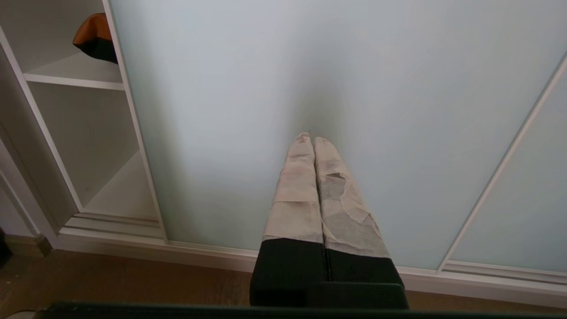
Question: Which is at a greater distance from the camera, the surface at (272, 164) or the surface at (56, 204)?
Answer: The surface at (56, 204).

Question: Which is at a greater distance from the camera, the surface at (445, 71) or the surface at (530, 187)?
Answer: The surface at (530, 187).

Question: Which is at a greater distance from the camera, the surface at (48, 276) or the surface at (518, 29)?
Answer: The surface at (48, 276).

Question: Quick one: depth of the surface at (34, 138) (mm)? No need to be exact.
Answer: 778 millimetres.

